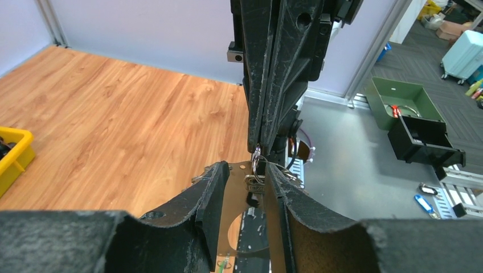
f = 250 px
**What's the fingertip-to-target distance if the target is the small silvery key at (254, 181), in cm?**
1.8 cm

